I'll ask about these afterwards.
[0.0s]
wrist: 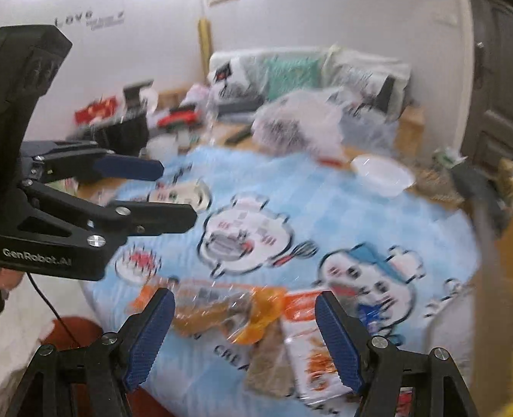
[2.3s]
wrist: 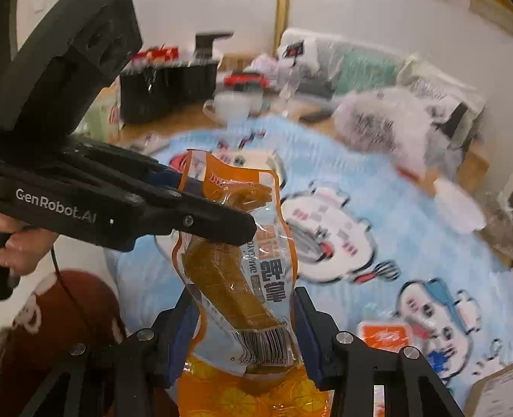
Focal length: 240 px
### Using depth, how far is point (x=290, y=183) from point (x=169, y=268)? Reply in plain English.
Straight line: 21.6 cm.

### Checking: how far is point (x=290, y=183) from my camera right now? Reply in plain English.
35.4 cm or so.

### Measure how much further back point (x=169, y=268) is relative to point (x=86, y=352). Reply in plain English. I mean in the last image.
Point (x=169, y=268) is 16.4 cm farther back.

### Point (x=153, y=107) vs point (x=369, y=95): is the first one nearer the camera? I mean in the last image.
no

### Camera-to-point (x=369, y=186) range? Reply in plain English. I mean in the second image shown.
38.2 cm or so.

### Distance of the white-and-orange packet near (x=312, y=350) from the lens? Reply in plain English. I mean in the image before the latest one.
Its depth is about 19.1 cm.

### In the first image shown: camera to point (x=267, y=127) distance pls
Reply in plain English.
I'd say 55.2 cm.

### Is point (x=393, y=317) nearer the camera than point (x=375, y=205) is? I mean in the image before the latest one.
yes

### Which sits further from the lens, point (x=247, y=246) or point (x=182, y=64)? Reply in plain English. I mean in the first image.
Point (x=182, y=64), by depth.

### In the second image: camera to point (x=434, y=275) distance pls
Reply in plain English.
About 24.4 cm from the camera.

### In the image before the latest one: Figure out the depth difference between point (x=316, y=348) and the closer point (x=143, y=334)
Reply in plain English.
Point (x=316, y=348) is farther by 12.1 cm.

